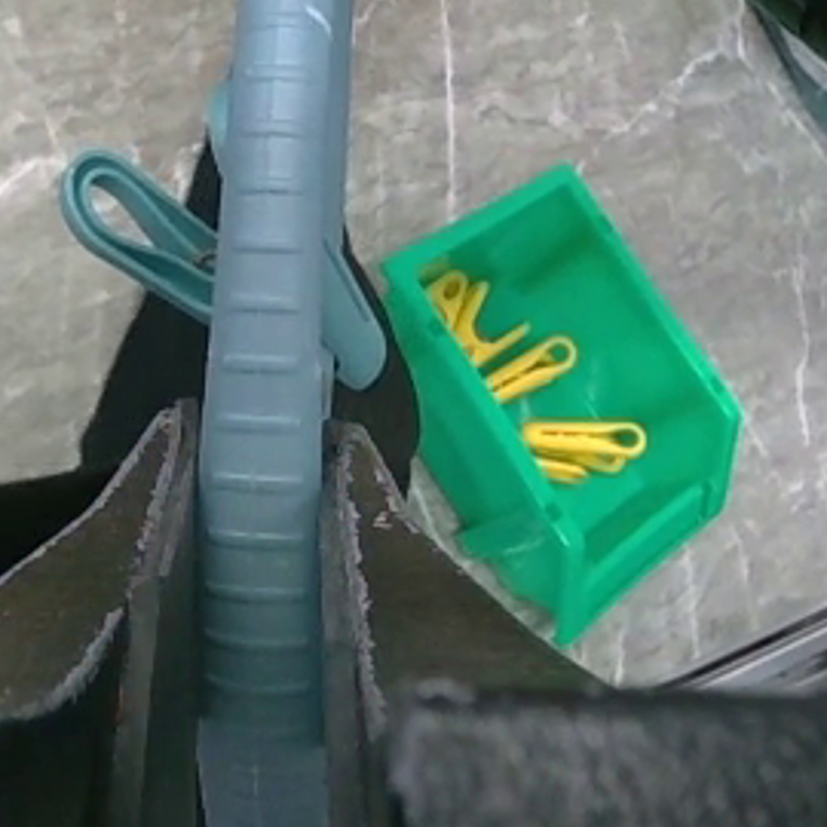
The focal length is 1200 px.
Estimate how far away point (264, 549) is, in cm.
12.0
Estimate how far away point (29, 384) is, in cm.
50.6
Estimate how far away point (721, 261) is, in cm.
68.8
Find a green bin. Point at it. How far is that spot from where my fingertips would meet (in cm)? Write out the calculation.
Where the fingertips would meet: pixel (275, 444), depth ~ 14.9 cm
Green bin: pixel (568, 552), depth ~ 48.5 cm
Ahead = object depth - fingertip depth = 48.5 - 14.9 = 33.6 cm
Right of the fingertips ~ 10.5 cm
Down from the fingertips ~ 8.4 cm
Straight-line distance = sqrt(ahead**2 + right**2 + down**2) = sqrt(33.6**2 + 10.5**2 + 8.4**2) = 36.2 cm
